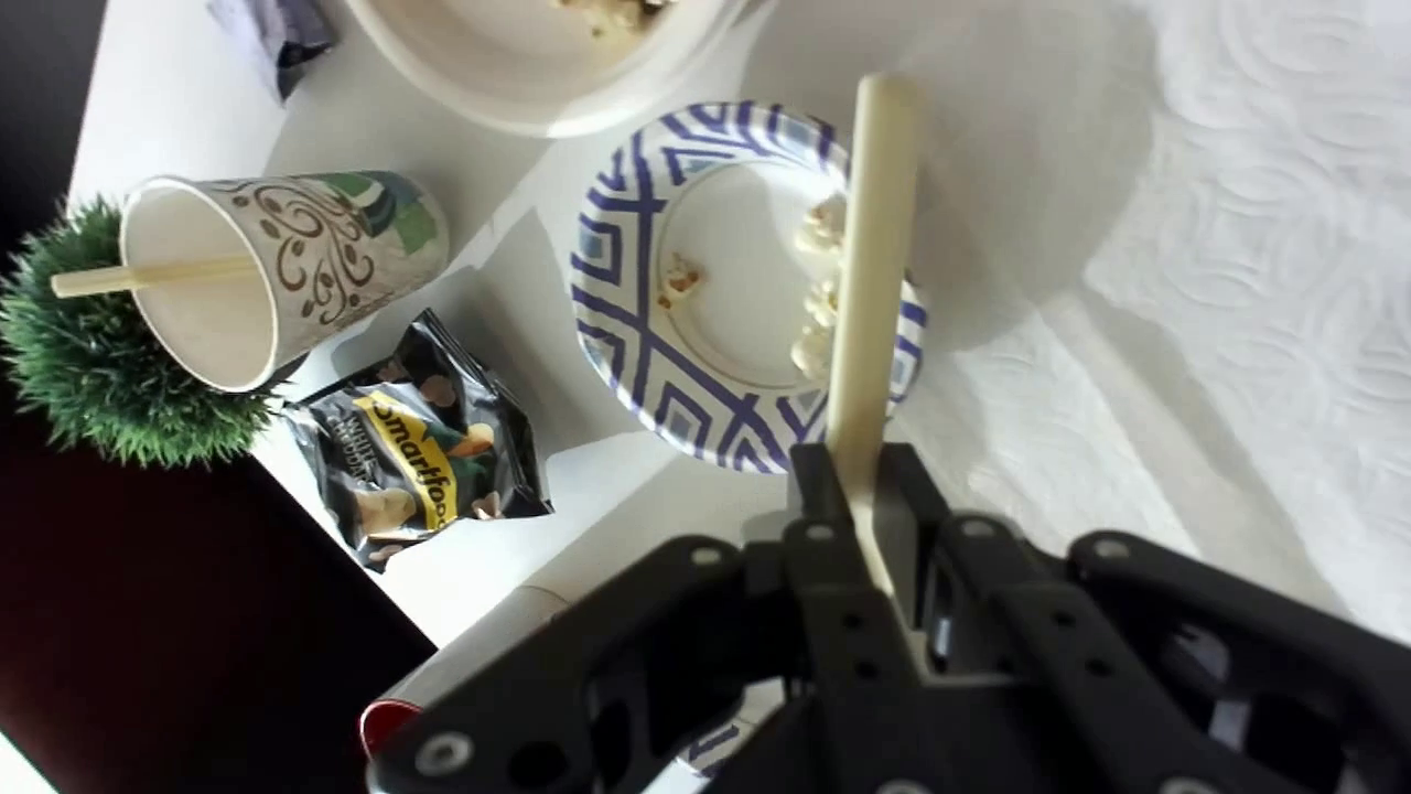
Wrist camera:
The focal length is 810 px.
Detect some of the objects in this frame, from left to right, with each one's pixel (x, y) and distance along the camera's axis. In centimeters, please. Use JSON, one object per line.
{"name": "green artificial plant", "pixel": [100, 377], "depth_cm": 40.6}
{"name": "floral paper cup", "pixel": [322, 253], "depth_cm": 33.9}
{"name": "black Smartfood popcorn bag", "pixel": [424, 438], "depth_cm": 44.9}
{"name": "red and white cup", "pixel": [526, 609], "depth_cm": 46.9}
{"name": "white bowl", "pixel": [530, 67], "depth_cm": 34.7}
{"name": "popcorn piece", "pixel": [681, 277], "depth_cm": 35.6}
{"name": "blue patterned paper plate", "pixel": [724, 188], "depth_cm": 33.7}
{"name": "popcorn piece", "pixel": [810, 353], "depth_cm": 33.5}
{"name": "popcorn piece", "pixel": [821, 229], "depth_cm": 31.3}
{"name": "popcorn piece", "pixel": [821, 300], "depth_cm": 33.1}
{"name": "white paper towel", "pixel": [1164, 251], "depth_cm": 27.3}

